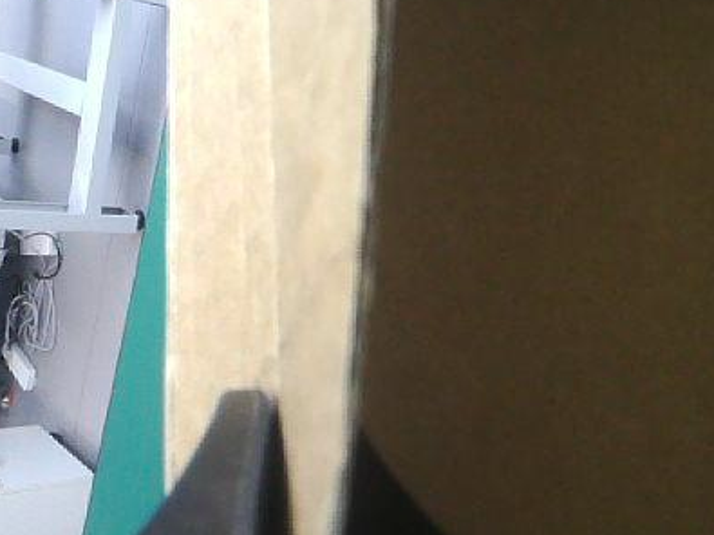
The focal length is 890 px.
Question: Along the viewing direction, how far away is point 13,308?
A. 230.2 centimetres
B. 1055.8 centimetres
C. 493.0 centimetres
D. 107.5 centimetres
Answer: A

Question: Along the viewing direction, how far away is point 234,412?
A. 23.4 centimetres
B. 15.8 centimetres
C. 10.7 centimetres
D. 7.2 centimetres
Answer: C

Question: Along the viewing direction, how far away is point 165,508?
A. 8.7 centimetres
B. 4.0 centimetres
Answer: A

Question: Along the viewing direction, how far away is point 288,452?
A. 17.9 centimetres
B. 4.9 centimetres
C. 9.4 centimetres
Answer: C

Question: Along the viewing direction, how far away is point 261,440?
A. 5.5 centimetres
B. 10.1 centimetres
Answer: B

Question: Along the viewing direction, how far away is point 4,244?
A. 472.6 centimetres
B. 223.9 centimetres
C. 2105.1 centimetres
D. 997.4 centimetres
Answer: B

